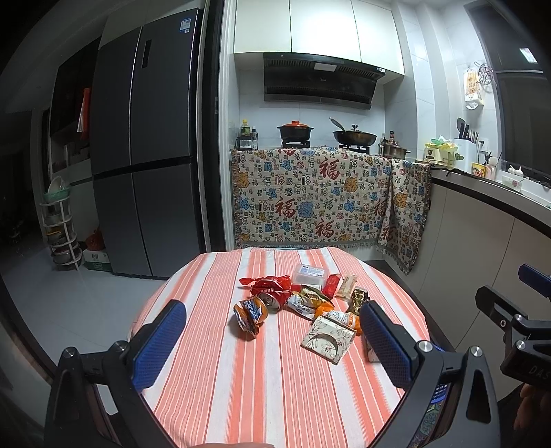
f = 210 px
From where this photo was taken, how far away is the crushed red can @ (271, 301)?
443 mm.
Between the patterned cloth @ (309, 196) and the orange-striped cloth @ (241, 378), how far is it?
1087 mm.
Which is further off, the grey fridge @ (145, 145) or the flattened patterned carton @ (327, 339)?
The grey fridge.
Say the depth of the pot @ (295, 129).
1353 mm.
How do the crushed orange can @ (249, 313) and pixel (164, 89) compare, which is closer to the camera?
The crushed orange can @ (249, 313).
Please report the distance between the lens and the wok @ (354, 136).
1307 mm.
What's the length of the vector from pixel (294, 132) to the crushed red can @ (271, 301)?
1276 mm.
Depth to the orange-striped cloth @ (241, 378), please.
288 mm.
